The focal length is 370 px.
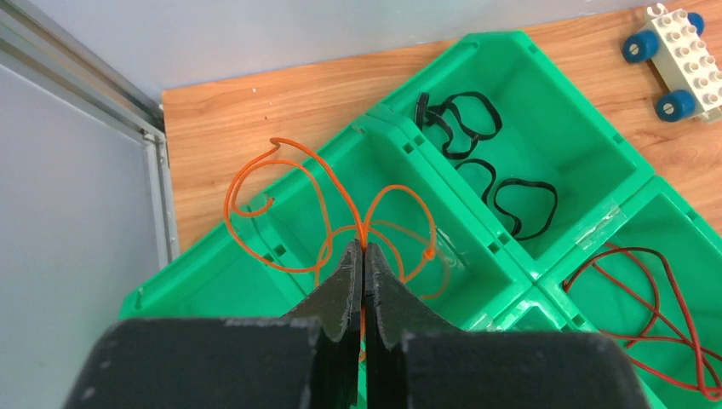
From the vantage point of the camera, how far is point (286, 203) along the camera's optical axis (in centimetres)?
29.0

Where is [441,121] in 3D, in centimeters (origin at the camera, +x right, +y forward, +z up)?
(6.3, 31.6, 7.4)

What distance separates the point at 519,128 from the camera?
0.329 metres

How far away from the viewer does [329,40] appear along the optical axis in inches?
12.63

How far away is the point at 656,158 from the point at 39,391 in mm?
500

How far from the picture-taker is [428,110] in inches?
12.37

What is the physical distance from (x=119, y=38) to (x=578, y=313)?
0.375m

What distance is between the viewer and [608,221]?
0.816 feet

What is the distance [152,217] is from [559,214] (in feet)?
1.212

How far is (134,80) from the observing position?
0.318 meters

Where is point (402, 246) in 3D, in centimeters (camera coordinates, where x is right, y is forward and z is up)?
(3.0, 31.9, -3.3)

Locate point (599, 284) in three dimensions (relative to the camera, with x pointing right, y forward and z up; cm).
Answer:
(20.2, 31.7, -6.6)

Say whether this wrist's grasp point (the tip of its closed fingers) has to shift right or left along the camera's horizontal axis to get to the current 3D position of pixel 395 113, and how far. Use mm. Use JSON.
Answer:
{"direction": "right", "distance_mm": 22}

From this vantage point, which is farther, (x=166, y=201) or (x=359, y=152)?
(x=166, y=201)

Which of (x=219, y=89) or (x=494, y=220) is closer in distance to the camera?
(x=494, y=220)

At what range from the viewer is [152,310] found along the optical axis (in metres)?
0.279

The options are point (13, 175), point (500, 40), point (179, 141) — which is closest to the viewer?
point (13, 175)

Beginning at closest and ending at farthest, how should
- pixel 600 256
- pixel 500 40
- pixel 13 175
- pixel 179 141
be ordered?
pixel 13 175 < pixel 500 40 < pixel 600 256 < pixel 179 141

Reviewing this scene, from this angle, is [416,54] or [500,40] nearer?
[500,40]

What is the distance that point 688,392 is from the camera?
28.3 centimetres

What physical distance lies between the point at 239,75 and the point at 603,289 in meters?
0.380

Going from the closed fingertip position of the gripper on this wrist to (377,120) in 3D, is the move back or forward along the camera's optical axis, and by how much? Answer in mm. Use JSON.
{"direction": "forward", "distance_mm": 134}

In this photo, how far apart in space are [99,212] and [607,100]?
45.6cm

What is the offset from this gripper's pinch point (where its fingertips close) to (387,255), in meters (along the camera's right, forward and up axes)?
(0.019, 0.168, -0.023)

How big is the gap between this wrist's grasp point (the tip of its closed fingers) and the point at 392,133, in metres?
0.132

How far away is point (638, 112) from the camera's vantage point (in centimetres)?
34.6

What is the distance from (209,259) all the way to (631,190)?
0.309 meters
